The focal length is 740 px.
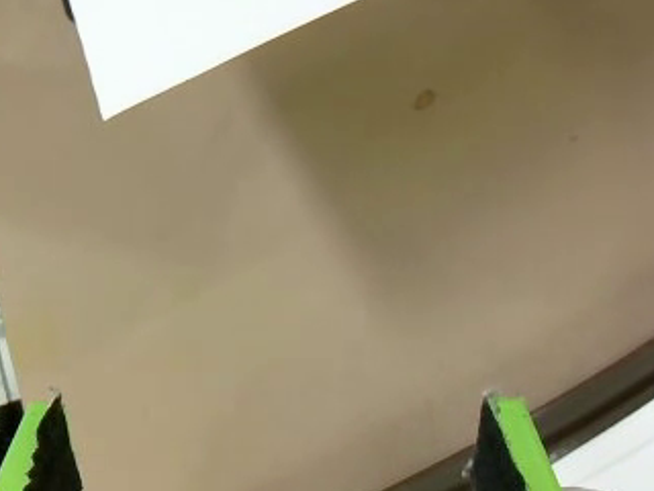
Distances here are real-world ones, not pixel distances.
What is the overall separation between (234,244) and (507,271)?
0.585 ft

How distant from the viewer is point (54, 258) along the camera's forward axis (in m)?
0.53

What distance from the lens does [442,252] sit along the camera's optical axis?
0.43 meters

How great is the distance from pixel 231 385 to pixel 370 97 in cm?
20.5

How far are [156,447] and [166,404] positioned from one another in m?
0.03

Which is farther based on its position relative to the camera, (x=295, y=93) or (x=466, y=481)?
(x=295, y=93)

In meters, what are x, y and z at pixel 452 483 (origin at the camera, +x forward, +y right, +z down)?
(0.379, 0.068, 0.128)

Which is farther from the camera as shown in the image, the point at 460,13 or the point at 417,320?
the point at 460,13

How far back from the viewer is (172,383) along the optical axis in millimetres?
465

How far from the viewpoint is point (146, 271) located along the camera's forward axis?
1.639 feet

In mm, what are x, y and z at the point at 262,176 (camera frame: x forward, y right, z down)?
(487, -43, -45)

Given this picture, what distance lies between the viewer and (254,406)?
44.1 cm

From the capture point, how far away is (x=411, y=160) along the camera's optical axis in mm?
453

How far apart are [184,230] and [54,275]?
11.7 centimetres

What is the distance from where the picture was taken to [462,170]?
17.25 inches

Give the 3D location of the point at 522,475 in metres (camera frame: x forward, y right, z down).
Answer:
(0.110, 0.031, 0.036)

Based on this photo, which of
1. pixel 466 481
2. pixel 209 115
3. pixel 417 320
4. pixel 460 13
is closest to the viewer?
pixel 466 481

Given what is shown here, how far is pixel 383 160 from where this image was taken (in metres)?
0.46

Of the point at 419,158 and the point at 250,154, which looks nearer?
the point at 419,158

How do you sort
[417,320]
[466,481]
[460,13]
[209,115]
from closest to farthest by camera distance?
1. [466,481]
2. [417,320]
3. [460,13]
4. [209,115]

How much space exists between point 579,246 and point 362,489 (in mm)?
182

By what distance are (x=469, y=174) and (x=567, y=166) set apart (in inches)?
2.34

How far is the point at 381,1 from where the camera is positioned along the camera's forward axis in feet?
1.62
